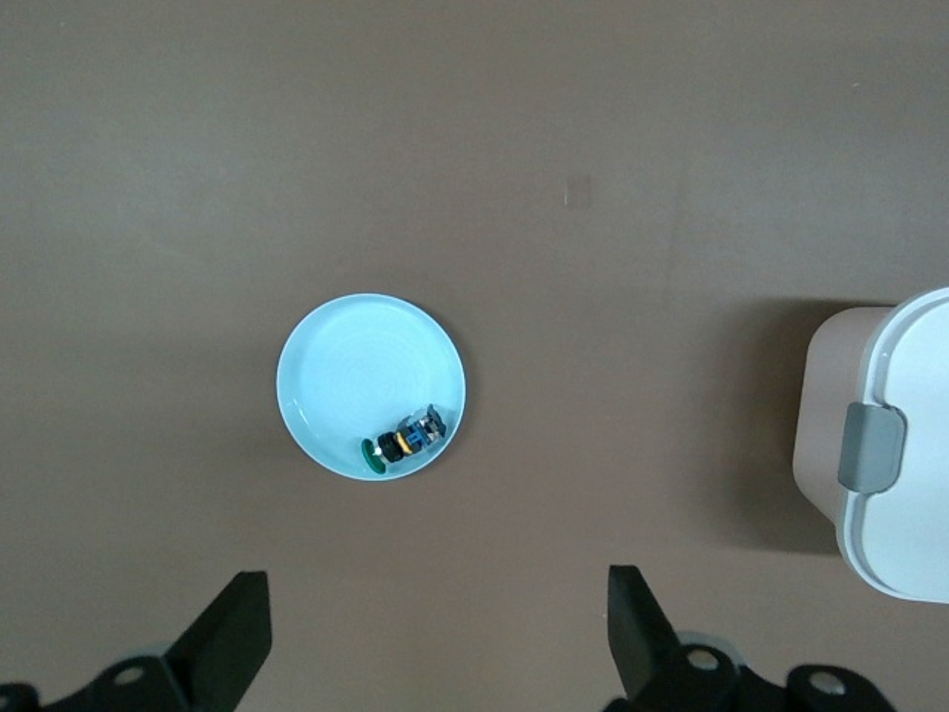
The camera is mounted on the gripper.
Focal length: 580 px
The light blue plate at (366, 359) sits 16.7 in from the gripper's fingertips.
